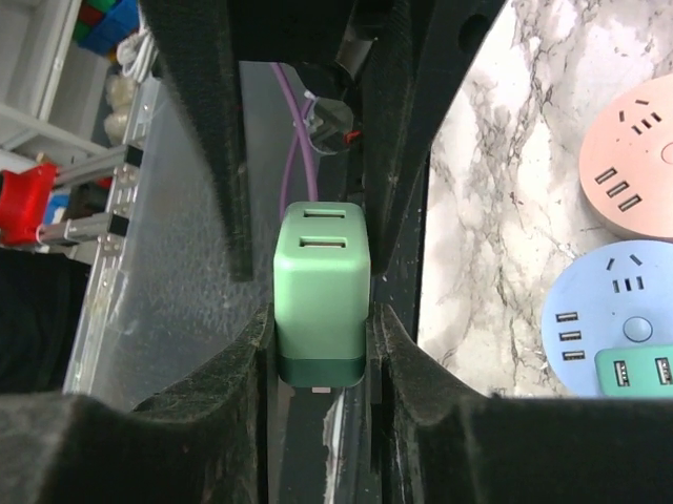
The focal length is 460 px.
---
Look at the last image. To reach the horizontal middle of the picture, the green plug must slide left.
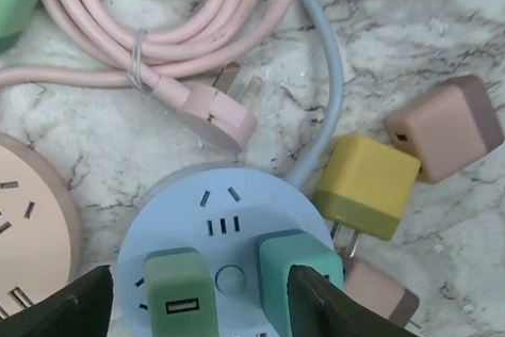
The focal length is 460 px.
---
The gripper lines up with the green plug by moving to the left.
